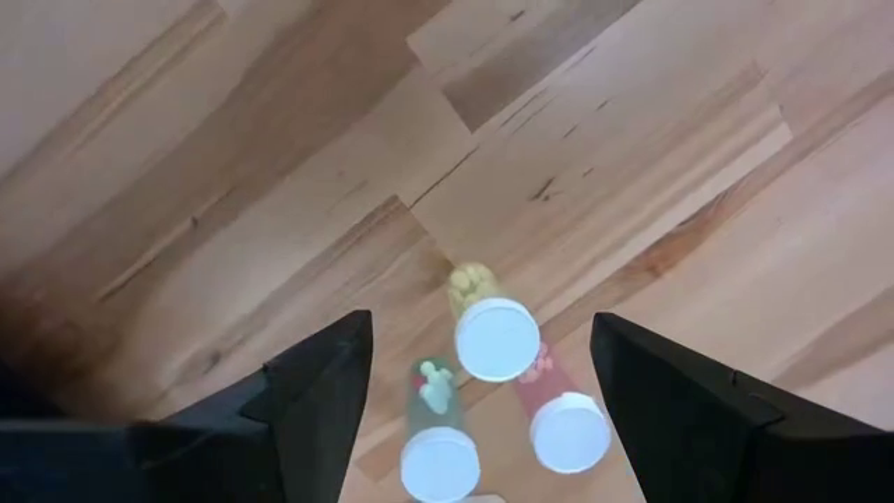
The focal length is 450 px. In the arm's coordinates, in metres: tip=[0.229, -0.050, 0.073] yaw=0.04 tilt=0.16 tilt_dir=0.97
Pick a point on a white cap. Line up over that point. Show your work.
White cap: at (497, 330)
Going straight down, the gripper lands at: (452, 250)
Gap right in the image ≈ 0.008 m
Gap up in the image ≈ -0.013 m
Image right, in the arm's axes = (cos(yaw), sin(yaw)) = (cos(0.04), sin(0.04)) = (0.999, 0.040)
Image up, in the arm's axes = (-sin(yaw), cos(yaw)) = (-0.040, 0.999)
Move = gap right × image right + gap up × image up = 0.008 × (0.999, 0.040) + (-0.013) × (-0.040, 0.999) = (0.009, -0.013) m
New position = tip + move = (0.229, -0.050) + (0.009, -0.013) = (0.238, -0.063) m
Distance to move = √(0.009² + (-0.013)²) = 0.016 m
Lined up to begin with (within 0.02 m)? 0.016 < 0.02, so yes
